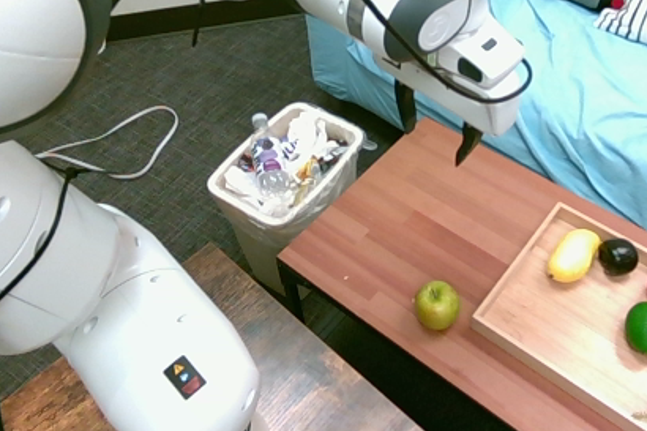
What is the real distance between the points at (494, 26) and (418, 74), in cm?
11.4
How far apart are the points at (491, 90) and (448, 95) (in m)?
0.08
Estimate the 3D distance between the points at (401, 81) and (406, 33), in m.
0.24
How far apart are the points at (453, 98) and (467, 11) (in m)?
0.15
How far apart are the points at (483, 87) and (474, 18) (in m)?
0.07
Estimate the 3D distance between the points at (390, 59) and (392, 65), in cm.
0.9
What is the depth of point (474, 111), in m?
0.71
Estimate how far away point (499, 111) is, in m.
0.68
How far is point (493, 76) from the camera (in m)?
0.65
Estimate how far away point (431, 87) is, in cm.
74.8
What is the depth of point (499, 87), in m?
0.67
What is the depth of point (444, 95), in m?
0.74
